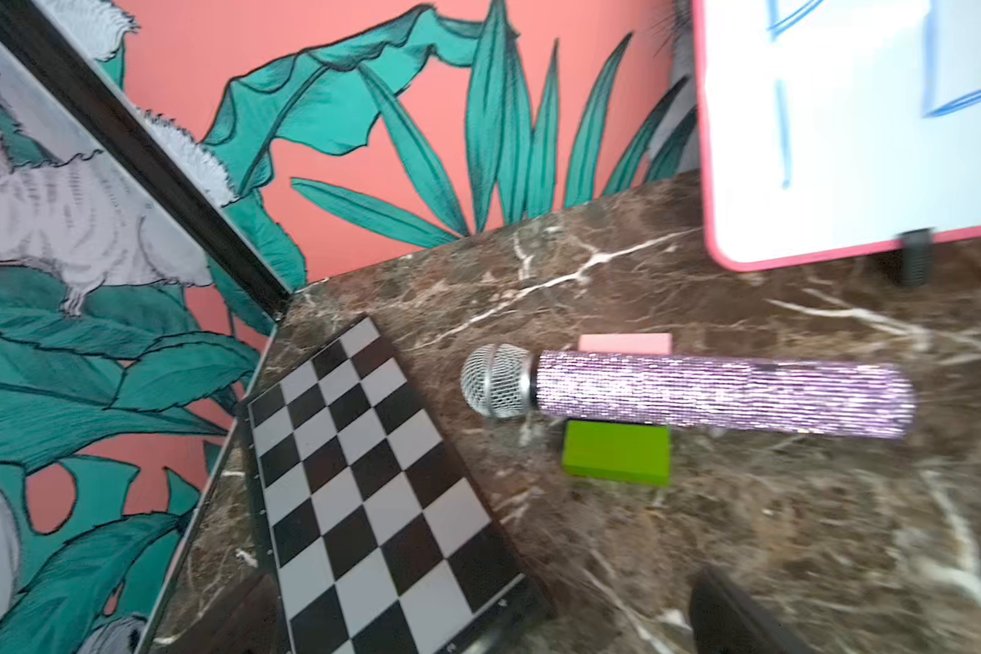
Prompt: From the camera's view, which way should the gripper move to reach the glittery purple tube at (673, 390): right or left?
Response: right

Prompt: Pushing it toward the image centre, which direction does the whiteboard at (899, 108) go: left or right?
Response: left

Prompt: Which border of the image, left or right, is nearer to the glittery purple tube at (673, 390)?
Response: right

